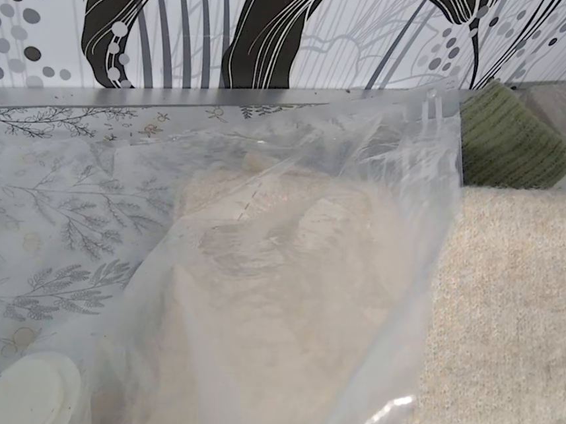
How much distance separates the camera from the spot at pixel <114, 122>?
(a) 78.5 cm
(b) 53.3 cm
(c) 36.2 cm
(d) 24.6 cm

c

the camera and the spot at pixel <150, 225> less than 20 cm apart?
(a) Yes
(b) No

b

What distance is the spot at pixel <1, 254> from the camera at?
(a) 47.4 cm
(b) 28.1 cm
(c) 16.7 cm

b

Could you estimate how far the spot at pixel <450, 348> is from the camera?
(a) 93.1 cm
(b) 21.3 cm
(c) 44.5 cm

b

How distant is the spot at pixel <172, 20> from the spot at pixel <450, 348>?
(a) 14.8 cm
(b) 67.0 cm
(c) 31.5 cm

c

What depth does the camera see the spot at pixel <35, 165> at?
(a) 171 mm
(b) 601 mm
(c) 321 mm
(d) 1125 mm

c

